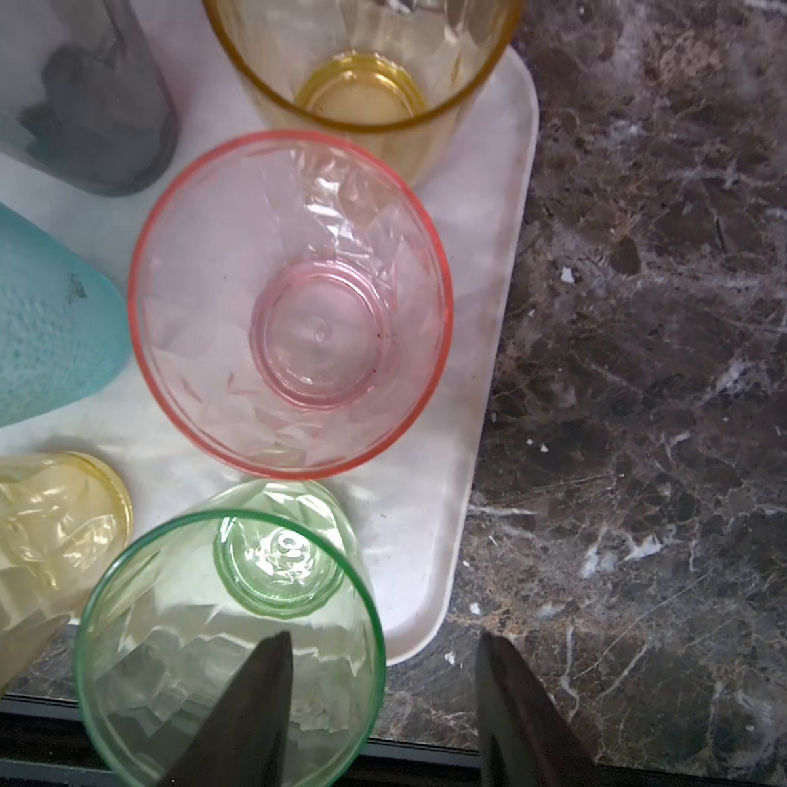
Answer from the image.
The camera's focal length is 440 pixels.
Operator: how far in front of the tool tip is the tray at [406, 496], along the approach
(Unit: meters) Roughly is fine. Answer in a sentence.
Robot: The along-axis distance from the fingertips to the tray at [406, 496] works out to 0.11 m.
Operator: Do we move right or left to line up with the tray at [406, 496]? Answer in a sentence.
Robot: Relative to my fingers, the tray at [406, 496] is on my right.
